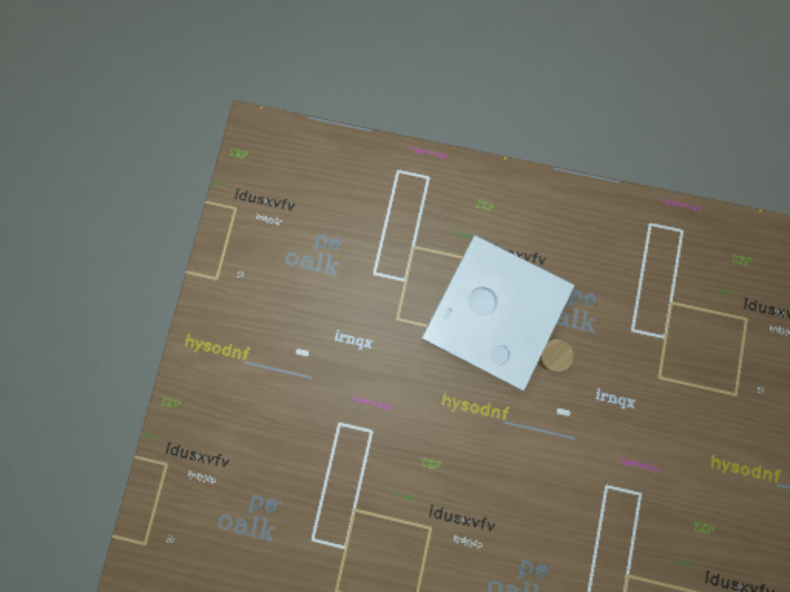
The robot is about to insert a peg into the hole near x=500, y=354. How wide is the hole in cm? around 2.3 centimeters
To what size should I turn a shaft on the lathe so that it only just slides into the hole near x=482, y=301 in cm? around 3.5 centimeters
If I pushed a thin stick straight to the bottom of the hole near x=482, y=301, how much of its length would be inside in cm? around 1.8 centimeters
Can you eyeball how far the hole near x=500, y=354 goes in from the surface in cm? around 1.0 centimeters
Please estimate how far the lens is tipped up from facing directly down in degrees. around 6°
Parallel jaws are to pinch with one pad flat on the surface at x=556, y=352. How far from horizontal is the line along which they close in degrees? around 90°
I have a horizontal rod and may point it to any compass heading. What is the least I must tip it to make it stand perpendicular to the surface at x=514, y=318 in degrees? around 90°
